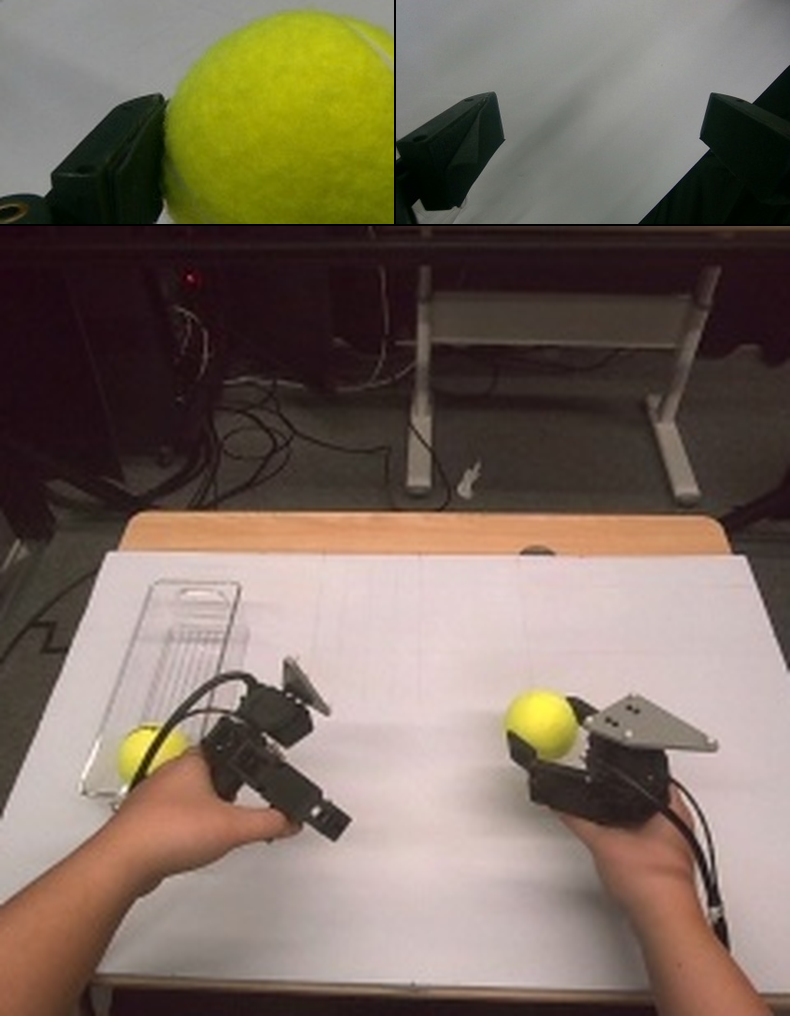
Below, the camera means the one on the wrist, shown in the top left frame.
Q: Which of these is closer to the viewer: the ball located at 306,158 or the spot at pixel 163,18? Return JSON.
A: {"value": "ball located at 306,158"}
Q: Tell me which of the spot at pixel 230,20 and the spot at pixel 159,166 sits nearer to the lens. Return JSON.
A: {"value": "spot at pixel 159,166"}
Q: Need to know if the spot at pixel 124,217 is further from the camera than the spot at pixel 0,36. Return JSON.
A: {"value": false}
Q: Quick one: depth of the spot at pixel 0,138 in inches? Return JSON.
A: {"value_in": 9.3}
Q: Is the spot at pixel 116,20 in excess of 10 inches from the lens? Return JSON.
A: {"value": true}
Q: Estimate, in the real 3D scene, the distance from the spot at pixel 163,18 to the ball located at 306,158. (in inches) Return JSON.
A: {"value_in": 10.3}
